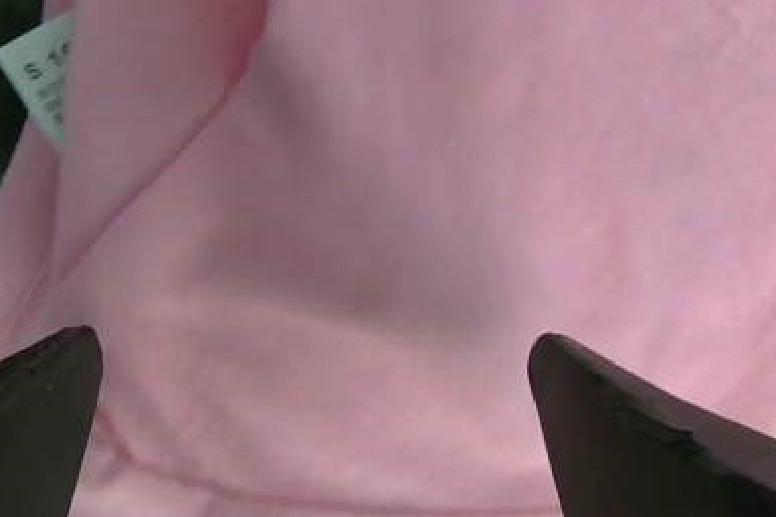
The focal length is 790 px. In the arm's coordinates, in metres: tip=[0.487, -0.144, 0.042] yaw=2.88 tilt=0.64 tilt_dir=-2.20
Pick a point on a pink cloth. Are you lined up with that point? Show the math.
Pink cloth: at (471, 57)
Going straight down, the gripper lands at: (289, 315)
Error right in the picture ≈ 0.039 m
Error up in the picture ≈ 0.054 m
Picture right, in the arm's axes = (cos(yaw), sin(yaw)) = (cos(2.88), sin(2.88)) = (-0.966, 0.259)
Picture up, in the arm's axes = (-sin(yaw), cos(yaw)) = (-0.259, -0.966)
Move = error right × picture right + error up × picture up = 0.039 × (-0.966, 0.259) + 0.054 × (-0.259, -0.966) = (-0.052, -0.042) m
New position = tip + move = (0.487, -0.144) + (-0.052, -0.042) = (0.435, -0.186) m
Distance to move = √((-0.052)² + (-0.042)²) = 0.067 m
Lined up (within 0.02 m)? 0.067 ≥ 0.02, so no
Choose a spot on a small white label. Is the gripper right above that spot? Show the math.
Small white label: at (31, 61)
Going straight down, the gripper lands at: (289, 315)
Error right in the picture ≈ -0.048 m
Error up in the picture ≈ 0.053 m
Picture right, in the arm's axes = (cos(yaw), sin(yaw)) = (cos(2.88), sin(2.88)) = (-0.966, 0.259)
Picture up, in the arm's axes = (-sin(yaw), cos(yaw)) = (-0.259, -0.966)
Move = error right × picture right + error up × picture up = -0.048 × (-0.966, 0.259) + 0.053 × (-0.259, -0.966) = (0.033, -0.064) m
New position = tip + move = (0.487, -0.144) + (0.033, -0.064) = (0.520, -0.208) m
Distance to move = √(0.033² + (-0.064)²) = 0.072 m
Lined up (within 0.02 m)? 0.072 ≥ 0.02, so no
